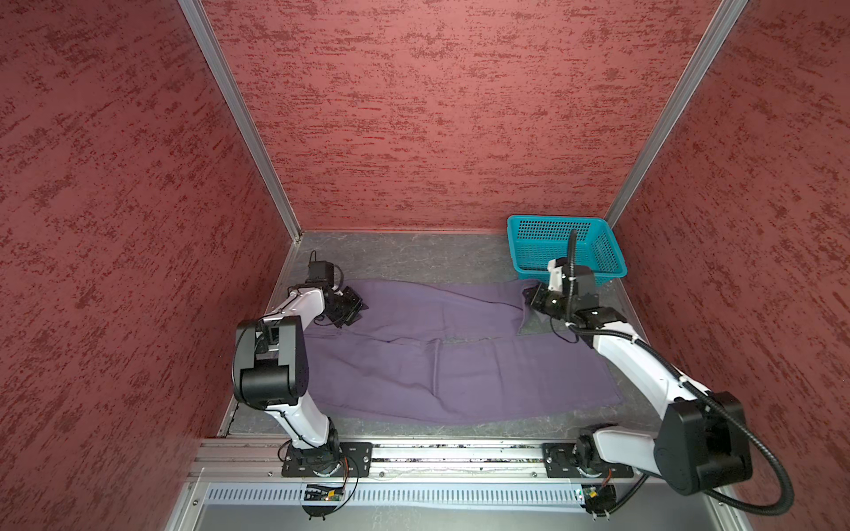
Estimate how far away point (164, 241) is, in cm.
66.2
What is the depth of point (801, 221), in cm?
59.2
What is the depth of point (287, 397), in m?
0.49
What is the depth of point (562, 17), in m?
0.73
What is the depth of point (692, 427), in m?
0.41
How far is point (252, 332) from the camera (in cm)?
49.3
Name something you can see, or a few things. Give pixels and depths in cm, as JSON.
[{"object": "aluminium front rail", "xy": [216, 459], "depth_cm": 76.4}, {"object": "right connector board", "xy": [600, 500], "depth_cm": 74.5}, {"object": "white slotted cable duct", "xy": [213, 494], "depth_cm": 71.5}]
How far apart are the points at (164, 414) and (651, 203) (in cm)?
138.1
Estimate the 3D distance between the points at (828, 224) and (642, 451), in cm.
50.7
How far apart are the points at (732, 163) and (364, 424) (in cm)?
107.1
